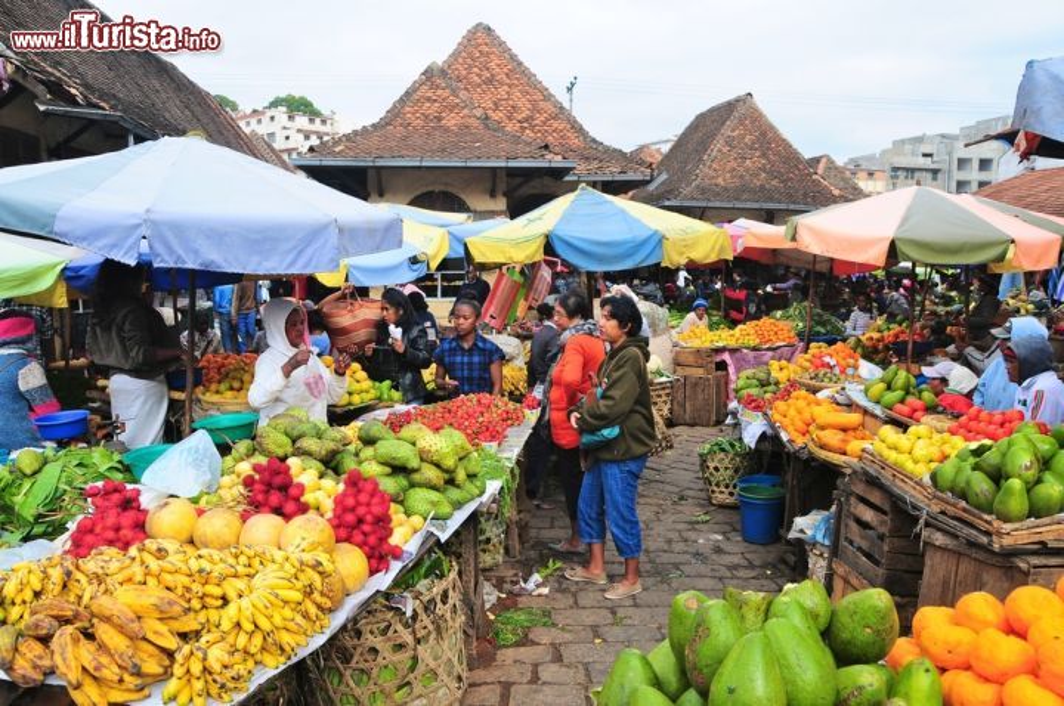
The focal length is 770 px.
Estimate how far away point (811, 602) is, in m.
2.192
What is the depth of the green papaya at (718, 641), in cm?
193.7
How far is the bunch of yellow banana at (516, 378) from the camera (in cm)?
874.2
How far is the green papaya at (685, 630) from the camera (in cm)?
212.5
